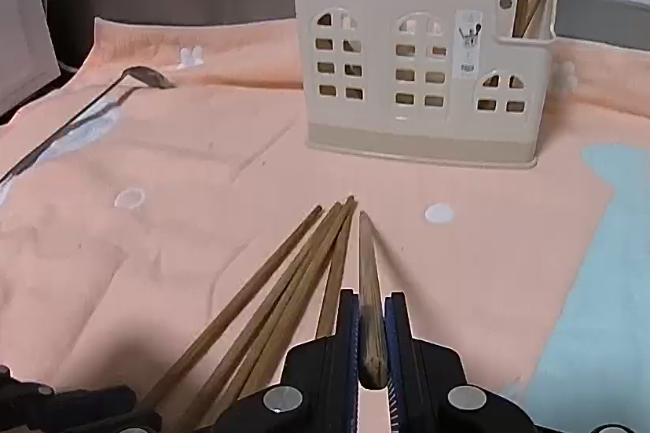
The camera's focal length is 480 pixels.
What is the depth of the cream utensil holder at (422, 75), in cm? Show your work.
Real size ≈ 18.6 cm
Edge pixels: (301, 61), (549, 73)
Size in pixels = √((549 - 301)² + (73 - 61)²) = 248 px
Distance from the camera = focal length × real size / size in pixels = 480 × 18.6 / 248 = 36.0 cm
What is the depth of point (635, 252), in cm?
28.9
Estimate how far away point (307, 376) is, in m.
0.088
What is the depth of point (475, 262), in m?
0.292
